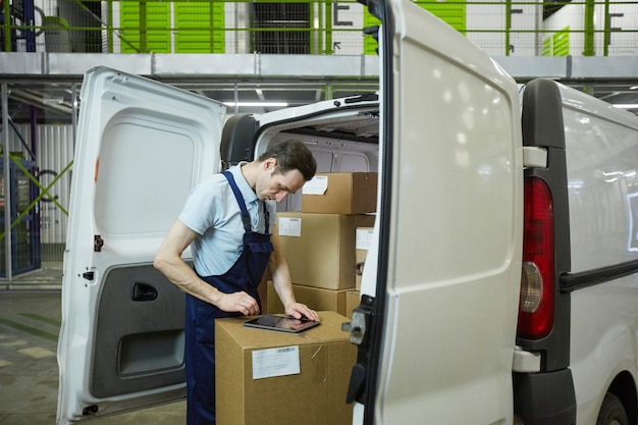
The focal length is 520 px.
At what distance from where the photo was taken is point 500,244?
5.16ft

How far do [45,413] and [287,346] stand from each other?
2.78 metres

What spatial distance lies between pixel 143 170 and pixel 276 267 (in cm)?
81

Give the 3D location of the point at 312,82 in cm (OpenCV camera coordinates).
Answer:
(-10, -187, 745)

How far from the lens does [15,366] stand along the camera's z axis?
15.4 ft

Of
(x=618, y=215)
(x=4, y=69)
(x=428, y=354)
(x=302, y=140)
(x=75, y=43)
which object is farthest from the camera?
(x=75, y=43)

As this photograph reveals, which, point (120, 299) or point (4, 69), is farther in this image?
point (4, 69)

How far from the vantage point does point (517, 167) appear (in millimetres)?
1599

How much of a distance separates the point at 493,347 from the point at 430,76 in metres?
0.81

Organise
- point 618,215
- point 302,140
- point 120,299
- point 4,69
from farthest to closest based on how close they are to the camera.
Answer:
1. point 4,69
2. point 302,140
3. point 120,299
4. point 618,215

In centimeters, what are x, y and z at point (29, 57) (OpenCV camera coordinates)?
(-401, -214, 719)

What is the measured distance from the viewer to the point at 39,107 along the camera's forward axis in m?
10.1

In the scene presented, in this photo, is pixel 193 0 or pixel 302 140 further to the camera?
pixel 193 0

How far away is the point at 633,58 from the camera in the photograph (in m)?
7.14

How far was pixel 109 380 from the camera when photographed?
7.98 ft

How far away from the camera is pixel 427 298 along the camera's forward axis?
133 cm

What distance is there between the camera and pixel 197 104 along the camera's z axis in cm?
274

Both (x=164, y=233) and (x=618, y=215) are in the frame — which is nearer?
(x=618, y=215)

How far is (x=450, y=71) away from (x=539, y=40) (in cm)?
802

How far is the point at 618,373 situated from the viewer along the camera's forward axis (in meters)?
2.03

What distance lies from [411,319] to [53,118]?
10851 mm

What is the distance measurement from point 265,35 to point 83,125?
7.10m

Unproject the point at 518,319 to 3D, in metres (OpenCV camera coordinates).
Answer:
(0.65, 0.35, 1.69)
